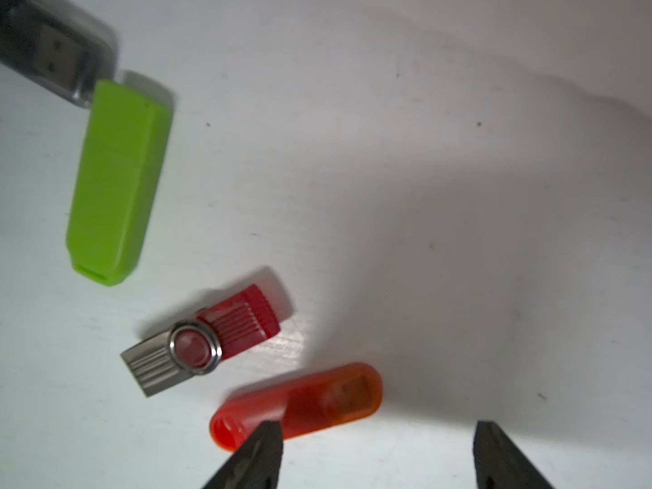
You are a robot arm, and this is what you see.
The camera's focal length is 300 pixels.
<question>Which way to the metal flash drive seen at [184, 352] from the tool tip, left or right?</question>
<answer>Left</answer>
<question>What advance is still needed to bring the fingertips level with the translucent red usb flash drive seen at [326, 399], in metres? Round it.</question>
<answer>0.01m</answer>
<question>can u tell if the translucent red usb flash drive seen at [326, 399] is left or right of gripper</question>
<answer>Left</answer>
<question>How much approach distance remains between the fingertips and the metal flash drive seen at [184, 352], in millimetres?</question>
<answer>14mm</answer>
